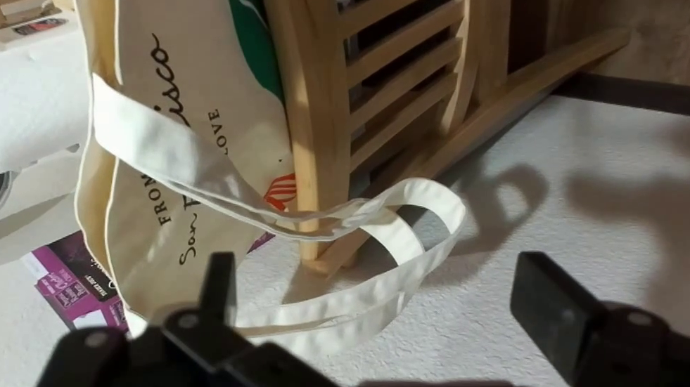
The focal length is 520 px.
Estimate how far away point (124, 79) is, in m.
0.32
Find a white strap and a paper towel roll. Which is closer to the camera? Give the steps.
White strap: at (148, 140), depth ≈ 26.4 cm
Paper towel roll: at (20, 90), depth ≈ 61.6 cm
Depths: 26.4 < 61.6
Closer: white strap
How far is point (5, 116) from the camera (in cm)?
60.9
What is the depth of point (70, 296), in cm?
65.4
